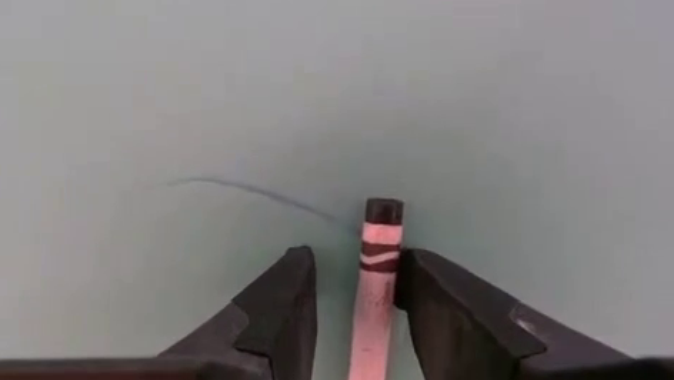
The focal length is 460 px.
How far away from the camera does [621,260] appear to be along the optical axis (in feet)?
0.345

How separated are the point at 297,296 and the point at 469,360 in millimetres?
29

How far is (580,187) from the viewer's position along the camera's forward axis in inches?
4.12

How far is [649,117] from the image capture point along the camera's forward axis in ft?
0.341

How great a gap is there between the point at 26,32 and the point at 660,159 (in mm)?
147

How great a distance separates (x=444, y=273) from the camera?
0.291ft

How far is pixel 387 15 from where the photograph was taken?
103 millimetres

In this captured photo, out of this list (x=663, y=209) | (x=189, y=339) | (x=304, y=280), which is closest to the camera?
(x=189, y=339)

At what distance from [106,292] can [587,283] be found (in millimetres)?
110

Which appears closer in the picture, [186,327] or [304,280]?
[304,280]

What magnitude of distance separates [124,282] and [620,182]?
0.377 feet

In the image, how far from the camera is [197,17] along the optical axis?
0.104m

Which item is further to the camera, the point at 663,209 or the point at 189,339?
the point at 663,209

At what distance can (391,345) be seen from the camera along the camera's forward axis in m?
0.105

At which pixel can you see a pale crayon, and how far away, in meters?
[371,310], 0.098 meters

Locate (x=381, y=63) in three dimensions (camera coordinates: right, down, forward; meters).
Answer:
(0.010, -0.028, 0.104)

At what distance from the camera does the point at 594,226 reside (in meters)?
0.105

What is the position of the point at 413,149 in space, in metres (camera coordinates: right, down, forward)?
(0.017, -0.009, 0.104)
